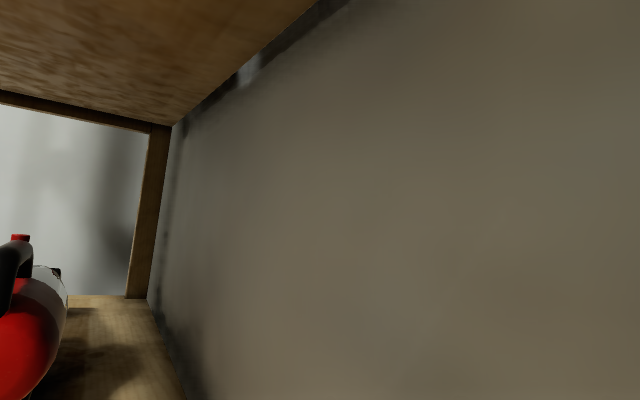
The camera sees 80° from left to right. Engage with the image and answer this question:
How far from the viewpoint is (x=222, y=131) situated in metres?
0.515

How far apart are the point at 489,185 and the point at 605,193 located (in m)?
0.040

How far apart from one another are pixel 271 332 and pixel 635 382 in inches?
9.42

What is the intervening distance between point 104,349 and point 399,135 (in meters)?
0.512

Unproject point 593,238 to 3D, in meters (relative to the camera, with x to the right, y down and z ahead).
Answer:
(0.083, 0.012, 0.116)

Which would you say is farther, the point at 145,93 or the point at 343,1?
the point at 145,93

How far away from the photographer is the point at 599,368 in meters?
0.110

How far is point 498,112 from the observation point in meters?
0.150

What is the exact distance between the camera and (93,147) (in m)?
0.974

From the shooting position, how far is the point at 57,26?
36.3 cm

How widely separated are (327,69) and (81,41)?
285 mm

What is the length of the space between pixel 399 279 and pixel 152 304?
786mm

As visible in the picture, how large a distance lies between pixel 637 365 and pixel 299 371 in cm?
19.5

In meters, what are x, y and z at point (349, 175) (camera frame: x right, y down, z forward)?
(0.018, -0.015, 0.235)

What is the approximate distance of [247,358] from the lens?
334 mm

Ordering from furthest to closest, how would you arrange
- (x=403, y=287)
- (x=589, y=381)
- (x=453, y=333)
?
(x=403, y=287) → (x=453, y=333) → (x=589, y=381)

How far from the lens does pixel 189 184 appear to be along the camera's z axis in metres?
0.660

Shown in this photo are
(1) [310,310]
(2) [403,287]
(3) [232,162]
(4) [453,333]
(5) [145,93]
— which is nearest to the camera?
(4) [453,333]

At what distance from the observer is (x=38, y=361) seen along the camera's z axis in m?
0.331

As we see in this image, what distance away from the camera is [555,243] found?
125 millimetres

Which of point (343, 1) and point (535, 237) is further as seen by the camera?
point (343, 1)

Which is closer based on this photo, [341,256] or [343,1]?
[341,256]

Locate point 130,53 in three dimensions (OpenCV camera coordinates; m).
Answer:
(-0.204, -0.158, 0.408)
